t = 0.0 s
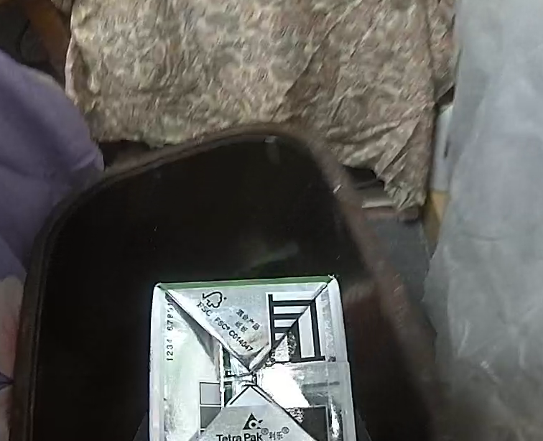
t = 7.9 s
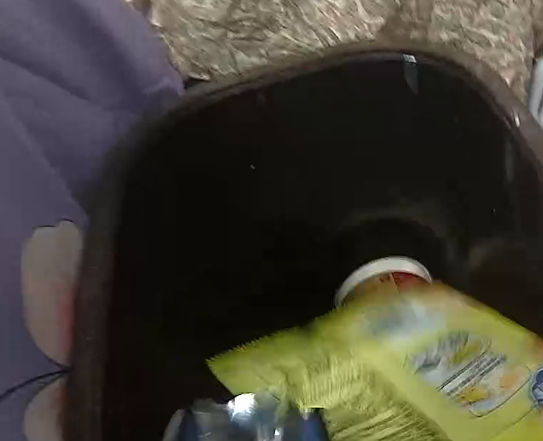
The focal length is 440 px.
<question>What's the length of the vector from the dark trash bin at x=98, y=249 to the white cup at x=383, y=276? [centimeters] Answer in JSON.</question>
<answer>{"answer_cm": 21.3}</answer>
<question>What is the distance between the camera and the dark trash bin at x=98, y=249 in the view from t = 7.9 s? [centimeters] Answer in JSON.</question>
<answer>{"answer_cm": 18.9}</answer>
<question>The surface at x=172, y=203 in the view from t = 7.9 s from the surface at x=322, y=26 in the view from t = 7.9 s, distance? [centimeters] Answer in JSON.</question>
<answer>{"answer_cm": 42.2}</answer>
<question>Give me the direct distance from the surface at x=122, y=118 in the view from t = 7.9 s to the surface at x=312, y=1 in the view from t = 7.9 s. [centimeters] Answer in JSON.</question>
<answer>{"answer_cm": 38.6}</answer>
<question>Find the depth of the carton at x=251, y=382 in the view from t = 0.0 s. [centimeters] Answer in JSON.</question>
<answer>{"answer_cm": 8.8}</answer>
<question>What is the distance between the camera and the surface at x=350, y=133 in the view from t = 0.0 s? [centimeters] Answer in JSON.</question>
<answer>{"answer_cm": 72.0}</answer>
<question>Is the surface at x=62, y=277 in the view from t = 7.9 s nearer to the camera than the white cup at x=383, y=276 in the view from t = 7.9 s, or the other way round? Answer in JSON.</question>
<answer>{"answer": "surface at x=62, y=277 in the view from t = 7.9 s"}</answer>
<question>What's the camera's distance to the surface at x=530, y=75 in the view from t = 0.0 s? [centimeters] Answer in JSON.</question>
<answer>{"answer_cm": 25.7}</answer>
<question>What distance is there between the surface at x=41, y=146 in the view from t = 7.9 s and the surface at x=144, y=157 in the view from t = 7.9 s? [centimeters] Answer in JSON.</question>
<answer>{"answer_cm": 6.4}</answer>
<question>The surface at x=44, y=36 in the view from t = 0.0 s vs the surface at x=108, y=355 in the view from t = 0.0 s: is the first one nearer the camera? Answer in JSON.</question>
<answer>{"answer": false}</answer>
